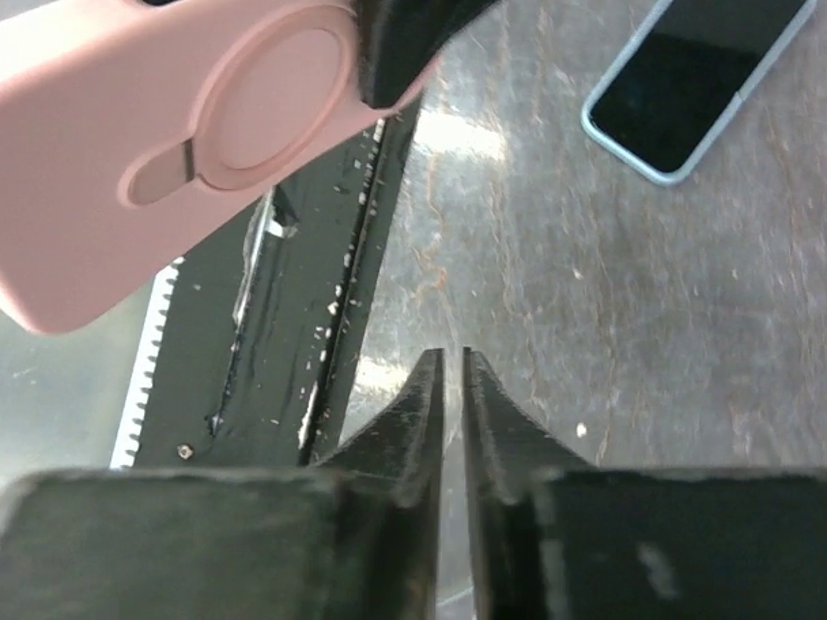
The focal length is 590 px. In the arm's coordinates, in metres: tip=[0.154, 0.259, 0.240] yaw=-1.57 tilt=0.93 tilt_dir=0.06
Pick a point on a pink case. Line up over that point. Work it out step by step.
Pink case: pixel (97, 124)
Where the gripper would land: (484, 338)
Offset right in the picture ~ -0.058 m
Offset up in the picture ~ 0.046 m
Picture right, in the arm's axes = (cos(yaw), sin(yaw)) = (cos(-1.57), sin(-1.57)) = (0.001, -1.000)
Picture up, in the arm's axes = (-sin(yaw), cos(yaw)) = (1.000, 0.001)
Move = offset right * picture right + offset up * picture up = -0.058 * (0.001, -1.000) + 0.046 * (1.000, 0.001) = (0.046, 0.058) m
Target = tip + move = (0.154, 0.259) + (0.046, 0.058) = (0.200, 0.317) m
Distance to move = sqrt(0.046**2 + 0.058**2) = 0.074 m
Already lined up (within 0.02 m)? 0.074 >= 0.02, so no
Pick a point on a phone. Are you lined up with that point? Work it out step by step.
Phone: pixel (729, 14)
Where the gripper would land: (484, 338)
Offset right in the picture ~ 0.153 m
Offset up in the picture ~ 0.198 m
Picture right, in the arm's axes = (cos(yaw), sin(yaw)) = (cos(-1.57), sin(-1.57)) = (0.001, -1.000)
Picture up, in the arm's axes = (-sin(yaw), cos(yaw)) = (1.000, 0.001)
Move = offset right * picture right + offset up * picture up = 0.153 * (0.001, -1.000) + 0.198 * (1.000, 0.001) = (0.198, -0.153) m
Target = tip + move = (0.154, 0.259) + (0.198, -0.153) = (0.352, 0.106) m
Distance to move = sqrt(0.198**2 + (-0.153)**2) = 0.250 m
Lined up (within 0.02 m)? 0.250 >= 0.02, so no
